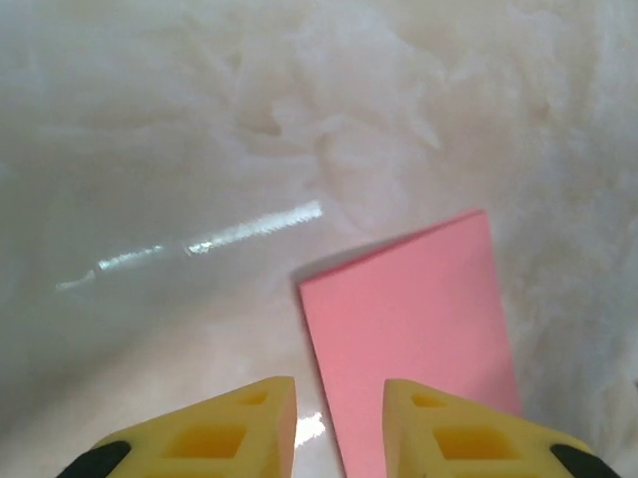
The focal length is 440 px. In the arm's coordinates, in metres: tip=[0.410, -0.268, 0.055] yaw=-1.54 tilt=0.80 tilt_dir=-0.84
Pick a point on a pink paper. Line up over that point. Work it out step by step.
Pink paper: pixel (412, 312)
Where the gripper would land: (256, 362)
Gap right in the picture ≈ 0.062 m
Gap up in the picture ≈ 0.009 m
Picture right, in the arm's axes = (cos(yaw), sin(yaw)) = (cos(-1.54), sin(-1.54)) = (0.031, -1.000)
Picture up, in the arm's axes = (-sin(yaw), cos(yaw)) = (1.000, 0.031)
Move = gap right · picture right + gap up · picture up = 0.062 · (0.031, -1.000) + 0.009 · (1.000, 0.031) = (0.011, -0.062) m
Goal = tip + move = (0.410, -0.268) + (0.011, -0.062) = (0.421, -0.330) m
Length of the move = √(0.011² + (-0.062)²) = 0.063 m
Lined up before moving (within 0.02 m)? 0.063 ≥ 0.02, so no
